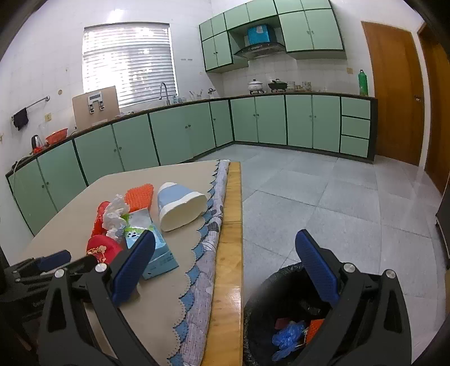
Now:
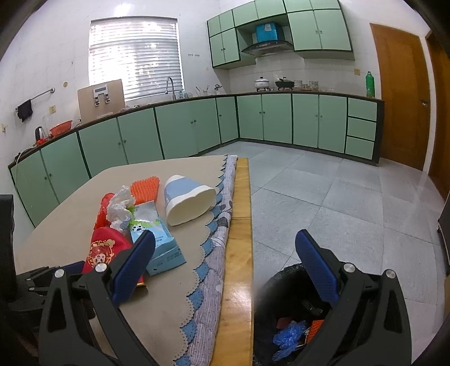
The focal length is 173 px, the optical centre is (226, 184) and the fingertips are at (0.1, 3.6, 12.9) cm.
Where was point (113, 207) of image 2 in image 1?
[108, 216]
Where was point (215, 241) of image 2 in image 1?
[206, 245]
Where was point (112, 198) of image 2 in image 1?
[107, 207]
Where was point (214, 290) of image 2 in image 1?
[204, 292]
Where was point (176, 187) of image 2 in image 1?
[168, 194]
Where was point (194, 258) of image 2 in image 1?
[186, 262]
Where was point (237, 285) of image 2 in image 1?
[227, 287]
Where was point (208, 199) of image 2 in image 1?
[199, 205]
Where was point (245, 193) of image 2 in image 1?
[236, 197]
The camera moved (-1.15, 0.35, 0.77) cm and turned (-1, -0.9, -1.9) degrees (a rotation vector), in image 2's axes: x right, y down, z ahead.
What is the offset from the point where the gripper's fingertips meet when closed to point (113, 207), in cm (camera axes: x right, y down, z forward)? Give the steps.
Match in image 1: (108, 216)
Lens distortion: too large to triangulate
Depth by eye ≈ 19.7 cm
Right of the camera ≈ -15.3 cm
Down from the camera ≈ 3.2 cm
From the fingertips = (right, down, depth) - fingertips = (-15.3, 3.2, 19.7) - (0.1, 3.6, 12.9) = (-15.4, -0.4, 6.8) cm
Between the fingers? no
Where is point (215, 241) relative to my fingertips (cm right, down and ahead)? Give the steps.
Match in image 1: (206, 245)
Lens distortion: small
Without the rotation = (206, 245) rotated by (1, 0.9, 1.9) degrees = (207, 241)
Parallax in x = 207 - 215 = -8 px, too small to triangulate
Depth by eye ≈ 20.5 cm
Right of the camera ≈ -1.4 cm
Down from the camera ≈ 7.1 cm
From the fingertips = (right, down, depth) - fingertips = (-1.4, 7.1, 20.5) - (0.1, 3.6, 12.9) = (-1.5, 3.5, 7.6) cm
Between the fingers? no
